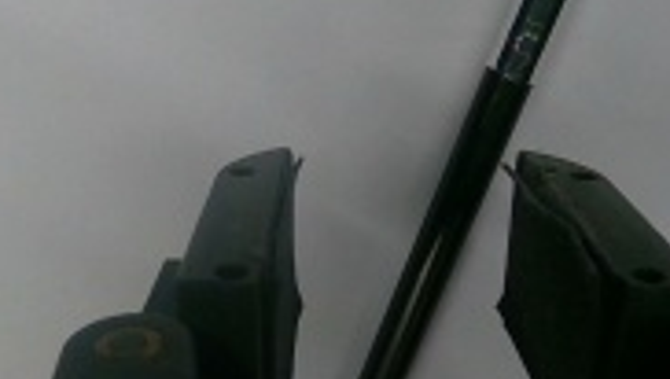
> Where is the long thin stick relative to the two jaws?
Between them
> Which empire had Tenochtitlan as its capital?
The Aztec Empire
> Checking: how far is the spot at [476, 178] from my camera right now?
124 mm
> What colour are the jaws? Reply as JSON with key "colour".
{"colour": "black"}
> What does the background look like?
It is a plain, pale grey surface.
